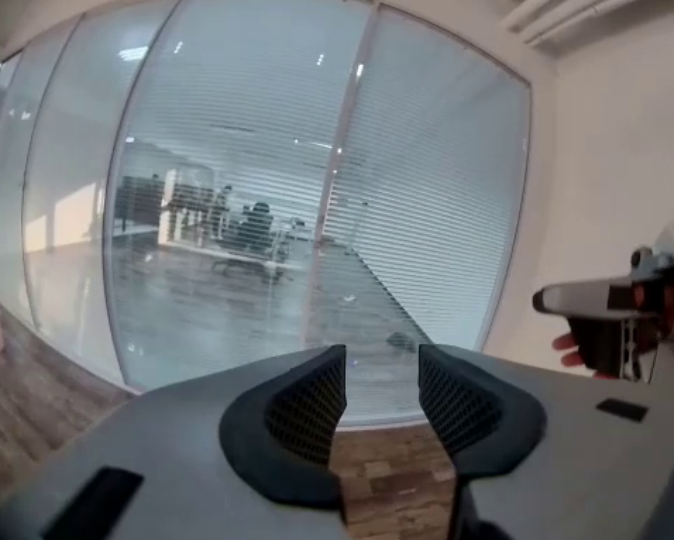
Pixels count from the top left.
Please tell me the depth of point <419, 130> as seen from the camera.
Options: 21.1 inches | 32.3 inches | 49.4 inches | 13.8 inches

32.3 inches

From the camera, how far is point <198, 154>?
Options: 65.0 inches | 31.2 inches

31.2 inches

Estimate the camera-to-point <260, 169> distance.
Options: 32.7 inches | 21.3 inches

32.7 inches

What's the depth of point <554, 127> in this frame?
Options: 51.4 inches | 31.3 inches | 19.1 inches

31.3 inches

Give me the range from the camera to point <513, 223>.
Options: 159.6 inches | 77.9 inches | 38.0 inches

38.0 inches

